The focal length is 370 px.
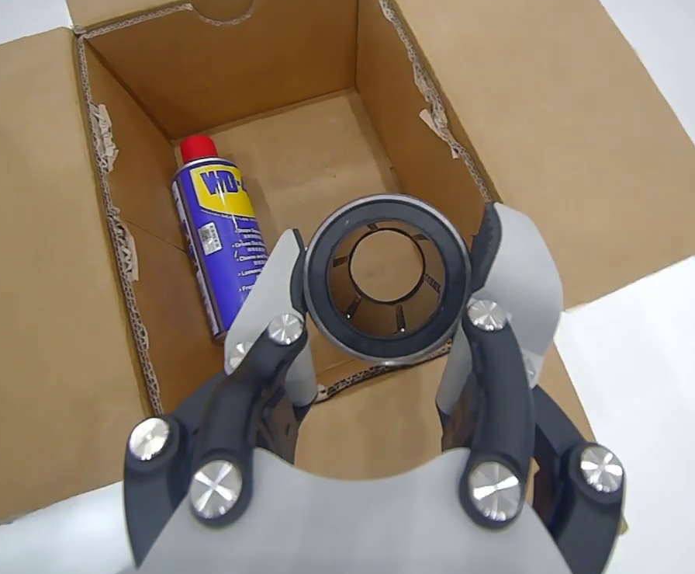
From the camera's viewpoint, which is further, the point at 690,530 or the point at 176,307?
the point at 690,530

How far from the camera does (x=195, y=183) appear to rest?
1.045ft

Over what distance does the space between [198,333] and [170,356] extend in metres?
0.06

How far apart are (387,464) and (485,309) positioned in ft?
0.49

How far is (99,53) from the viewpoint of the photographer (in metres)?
0.27

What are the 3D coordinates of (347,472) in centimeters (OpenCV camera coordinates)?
(0.0, 9.6, 20.4)

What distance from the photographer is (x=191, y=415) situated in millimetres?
86

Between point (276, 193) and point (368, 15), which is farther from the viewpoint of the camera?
point (276, 193)

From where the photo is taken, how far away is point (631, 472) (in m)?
0.35

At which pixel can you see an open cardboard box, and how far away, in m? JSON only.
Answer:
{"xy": [548, 96], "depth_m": 0.213}

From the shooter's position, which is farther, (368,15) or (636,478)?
(636,478)

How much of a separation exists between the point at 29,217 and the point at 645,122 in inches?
15.03

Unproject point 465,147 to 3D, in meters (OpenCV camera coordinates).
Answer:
(0.080, -0.094, 0.236)

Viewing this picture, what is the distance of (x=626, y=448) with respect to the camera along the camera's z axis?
353mm

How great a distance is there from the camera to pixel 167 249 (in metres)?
0.29

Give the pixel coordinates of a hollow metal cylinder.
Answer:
(386, 278)

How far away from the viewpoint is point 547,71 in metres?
0.21

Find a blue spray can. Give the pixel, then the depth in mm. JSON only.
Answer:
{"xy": [222, 226], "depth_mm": 315}

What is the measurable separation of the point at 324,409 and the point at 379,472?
0.04m

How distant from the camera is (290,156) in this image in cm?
39.0
